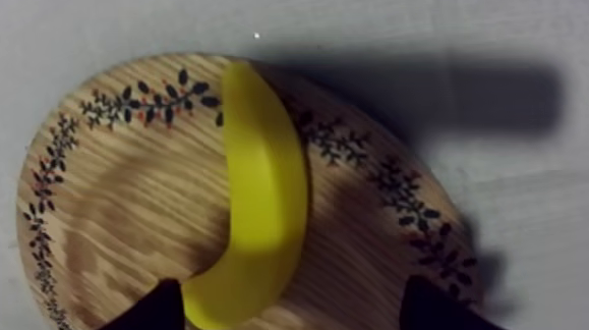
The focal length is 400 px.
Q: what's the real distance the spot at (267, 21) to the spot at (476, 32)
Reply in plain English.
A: Somewhere around 9.0 cm.
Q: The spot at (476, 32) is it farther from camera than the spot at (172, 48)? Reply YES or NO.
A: NO.
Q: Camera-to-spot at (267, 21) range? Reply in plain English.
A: Around 16.1 cm.
